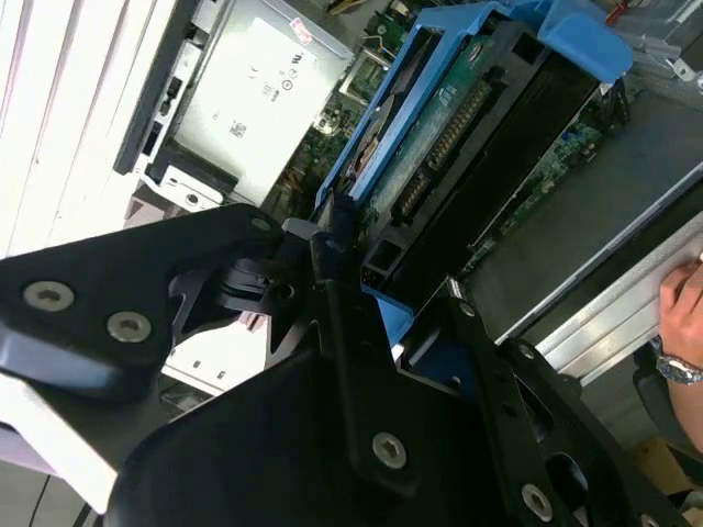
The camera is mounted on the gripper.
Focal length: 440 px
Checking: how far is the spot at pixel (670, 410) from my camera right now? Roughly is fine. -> about 72 centimeters
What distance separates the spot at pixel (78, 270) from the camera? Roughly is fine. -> about 8 centimeters
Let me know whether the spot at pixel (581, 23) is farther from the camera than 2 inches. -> yes
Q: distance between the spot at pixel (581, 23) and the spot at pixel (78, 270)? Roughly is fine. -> about 11 centimeters
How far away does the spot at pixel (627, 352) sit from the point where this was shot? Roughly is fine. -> about 61 centimeters
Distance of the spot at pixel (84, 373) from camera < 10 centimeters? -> yes
